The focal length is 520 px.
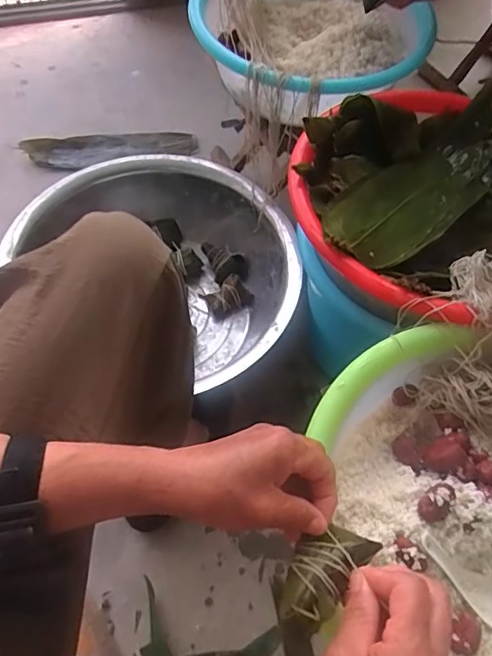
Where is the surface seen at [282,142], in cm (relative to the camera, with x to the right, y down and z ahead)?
(5.8, -29.6, 81.6)

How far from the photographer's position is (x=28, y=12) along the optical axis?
1.49 meters

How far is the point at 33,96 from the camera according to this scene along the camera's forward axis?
129.6 centimetres

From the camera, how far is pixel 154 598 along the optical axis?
2.388 feet

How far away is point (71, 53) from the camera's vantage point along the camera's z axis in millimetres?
1364

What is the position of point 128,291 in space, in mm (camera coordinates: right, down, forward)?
(-88, -28, 391)

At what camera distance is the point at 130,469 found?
31.8 centimetres

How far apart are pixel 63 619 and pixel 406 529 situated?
10.86 inches

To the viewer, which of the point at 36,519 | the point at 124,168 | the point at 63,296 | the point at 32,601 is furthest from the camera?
the point at 124,168

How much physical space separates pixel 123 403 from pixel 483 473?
339 mm

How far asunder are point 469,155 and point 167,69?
98.7 centimetres

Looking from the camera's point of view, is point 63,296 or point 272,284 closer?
point 63,296

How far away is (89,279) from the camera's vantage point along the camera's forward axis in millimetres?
385

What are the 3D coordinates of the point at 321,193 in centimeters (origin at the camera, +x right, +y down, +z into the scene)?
(9.0, -15.9, 60.7)

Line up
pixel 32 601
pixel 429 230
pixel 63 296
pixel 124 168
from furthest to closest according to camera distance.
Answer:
1. pixel 124 168
2. pixel 429 230
3. pixel 63 296
4. pixel 32 601

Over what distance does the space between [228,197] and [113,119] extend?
57.5 cm

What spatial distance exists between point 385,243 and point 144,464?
386 mm

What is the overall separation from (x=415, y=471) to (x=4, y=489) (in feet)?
1.22

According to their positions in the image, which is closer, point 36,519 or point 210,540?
point 36,519

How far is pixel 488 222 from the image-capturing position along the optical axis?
666 mm

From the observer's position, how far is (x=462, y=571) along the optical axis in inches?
18.24

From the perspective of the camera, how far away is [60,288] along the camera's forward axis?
377 mm

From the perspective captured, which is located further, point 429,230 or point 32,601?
point 429,230
